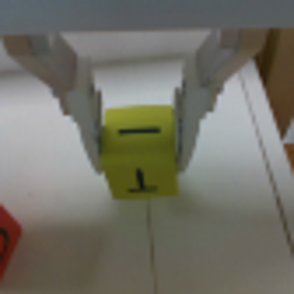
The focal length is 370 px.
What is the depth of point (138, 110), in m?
0.214
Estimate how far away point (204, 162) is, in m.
0.229
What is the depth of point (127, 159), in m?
0.201
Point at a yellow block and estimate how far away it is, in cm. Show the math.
Pixel: (138, 159)
Endpoints: (102, 154), (172, 150)
Span in the image = sqrt((172 - 102)^2 + (154 - 150)^2) = 70 px
True span ≈ 3.8 cm
Depth = focal length * true span / span in the image = 370 * 3.8 / 70 = 20.1 cm
